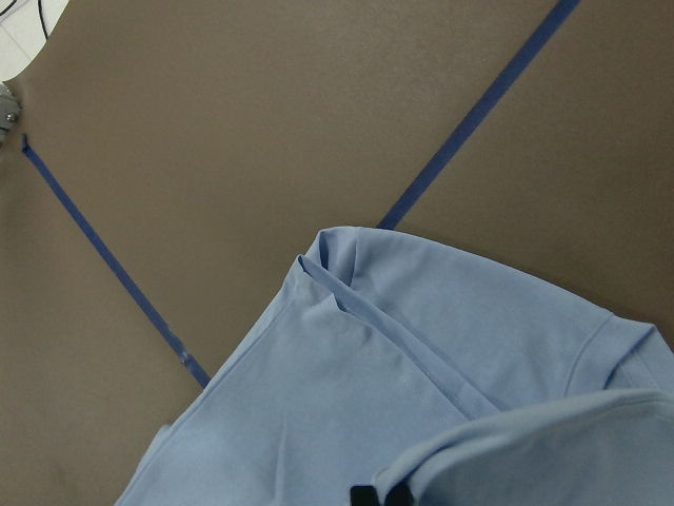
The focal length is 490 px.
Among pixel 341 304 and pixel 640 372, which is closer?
pixel 640 372

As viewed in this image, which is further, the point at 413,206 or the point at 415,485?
the point at 413,206

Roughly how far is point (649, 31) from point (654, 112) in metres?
0.04

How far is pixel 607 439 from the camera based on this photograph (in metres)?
0.22

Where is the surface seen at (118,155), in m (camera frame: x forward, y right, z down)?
(0.423, -0.191, -0.083)

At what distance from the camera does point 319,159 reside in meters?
0.34

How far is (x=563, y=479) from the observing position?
8.40 inches

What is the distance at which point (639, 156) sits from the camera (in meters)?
0.26

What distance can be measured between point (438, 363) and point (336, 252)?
0.10 meters

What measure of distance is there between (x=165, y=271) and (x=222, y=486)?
0.548 ft

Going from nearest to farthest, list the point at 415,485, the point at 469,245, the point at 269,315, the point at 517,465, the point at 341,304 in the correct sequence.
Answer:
the point at 415,485, the point at 517,465, the point at 469,245, the point at 341,304, the point at 269,315

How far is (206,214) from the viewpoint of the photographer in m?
0.38

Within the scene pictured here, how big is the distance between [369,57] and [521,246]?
0.526 ft

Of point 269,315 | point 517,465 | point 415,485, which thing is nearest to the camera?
point 415,485

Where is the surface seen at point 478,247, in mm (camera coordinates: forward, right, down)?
(287, 83, -3)

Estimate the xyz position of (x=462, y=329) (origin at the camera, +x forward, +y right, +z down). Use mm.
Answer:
(287, 73, 46)

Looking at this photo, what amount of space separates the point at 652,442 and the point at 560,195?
12.9cm

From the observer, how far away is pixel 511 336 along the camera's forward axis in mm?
276

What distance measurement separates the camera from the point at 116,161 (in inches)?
16.69

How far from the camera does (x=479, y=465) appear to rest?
0.19m

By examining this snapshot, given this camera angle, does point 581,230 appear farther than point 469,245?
No

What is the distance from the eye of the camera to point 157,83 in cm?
41.1

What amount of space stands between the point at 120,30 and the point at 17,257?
9.39 inches
